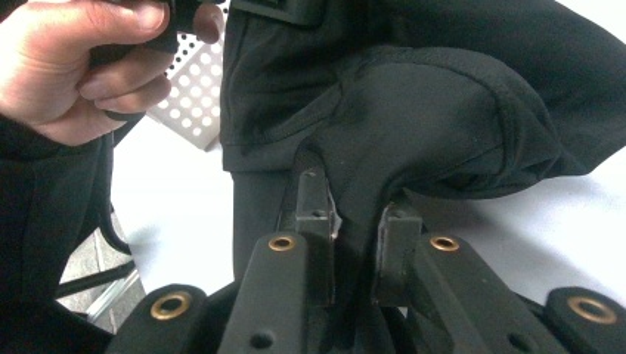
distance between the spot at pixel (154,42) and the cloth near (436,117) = 139 mm.
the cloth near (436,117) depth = 84 mm.
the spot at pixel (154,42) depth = 154 mm.
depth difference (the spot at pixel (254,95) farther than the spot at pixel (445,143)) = 62 mm.
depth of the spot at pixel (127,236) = 352 mm.
